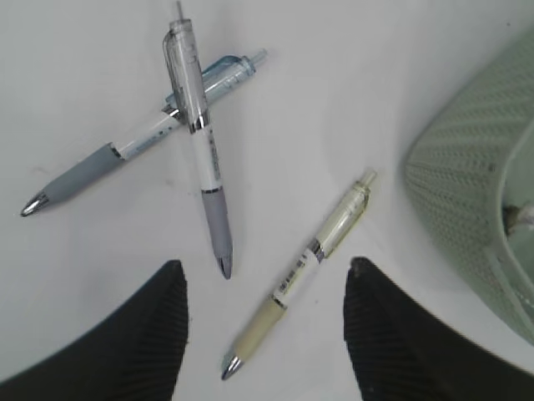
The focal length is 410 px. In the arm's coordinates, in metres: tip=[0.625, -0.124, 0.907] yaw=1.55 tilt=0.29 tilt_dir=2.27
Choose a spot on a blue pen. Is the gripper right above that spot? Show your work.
Blue pen: at (138, 138)
Where the gripper would land: (218, 187)
Gap right in the picture ~ -0.040 m
Gap up in the picture ~ 0.026 m
Picture right, in the arm's axes = (cos(yaw), sin(yaw)) = (cos(1.55), sin(1.55)) = (0.021, 1.000)
Picture up, in the arm's axes = (-sin(yaw), cos(yaw)) = (-1.000, 0.021)
Move = gap right * picture right + gap up * picture up = -0.040 * (0.021, 1.000) + 0.026 * (-1.000, 0.021) = (-0.027, -0.039) m
Target = tip + move = (0.625, -0.124) + (-0.027, -0.039) = (0.598, -0.163) m
Distance to move = sqrt((-0.027)**2 + (-0.039)**2) = 0.047 m
Lined up (within 0.02 m)? 0.047 >= 0.02, so no
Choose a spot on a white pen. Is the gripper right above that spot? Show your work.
White pen: at (198, 142)
Where the gripper would land: (218, 187)
Gap right in the picture ~ -0.010 m
Gap up in the picture ~ 0.025 m
Picture right, in the arm's axes = (cos(yaw), sin(yaw)) = (cos(1.55), sin(1.55)) = (0.021, 1.000)
Picture up, in the arm's axes = (-sin(yaw), cos(yaw)) = (-1.000, 0.021)
Move = gap right * picture right + gap up * picture up = -0.010 * (0.021, 1.000) + 0.025 * (-1.000, 0.021) = (-0.025, -0.009) m
Target = tip + move = (0.625, -0.124) + (-0.025, -0.009) = (0.600, -0.133) m
Distance to move = sqrt((-0.025)**2 + (-0.009)**2) = 0.027 m
Lined up (within 0.02 m)? 0.027 >= 0.02, so no
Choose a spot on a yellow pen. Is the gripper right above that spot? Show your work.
Yellow pen: at (304, 267)
Where the gripper would land: (218, 187)
Gap right in the picture ~ 0.049 m
Gap up in the picture ~ -0.051 m
Picture right, in the arm's axes = (cos(yaw), sin(yaw)) = (cos(1.55), sin(1.55)) = (0.021, 1.000)
Picture up, in the arm's axes = (-sin(yaw), cos(yaw)) = (-1.000, 0.021)
Move = gap right * picture right + gap up * picture up = 0.049 * (0.021, 1.000) + (-0.051) * (-1.000, 0.021) = (0.052, 0.048) m
Target = tip + move = (0.625, -0.124) + (0.052, 0.048) = (0.677, -0.076) m
Distance to move = sqrt(0.052**2 + 0.048**2) = 0.071 m
Lined up (within 0.02 m)? 0.071 >= 0.02, so no
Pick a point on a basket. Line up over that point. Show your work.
Basket: at (476, 201)
Where the gripper would land: (218, 187)
Gap right in the picture ~ 0.101 m
Gap up in the picture ~ 0.005 m, after correcting for the viewing angle (in raw pixels, the point is below the landing spot)
Picture right, in the arm's axes = (cos(yaw), sin(yaw)) = (cos(1.55), sin(1.55)) = (0.021, 1.000)
Picture up, in the arm's axes = (-sin(yaw), cos(yaw)) = (-1.000, 0.021)
Move = gap right * picture right + gap up * picture up = 0.101 * (0.021, 1.000) + 0.005 * (-1.000, 0.021) = (-0.003, 0.101) m
Target = tip + move = (0.625, -0.124) + (-0.003, 0.101) = (0.622, -0.023) m
Distance to move = sqrt((-0.003)**2 + 0.101**2) = 0.101 m
Lined up to begin with (within 0.02 m)? 0.101 >= 0.02, so no
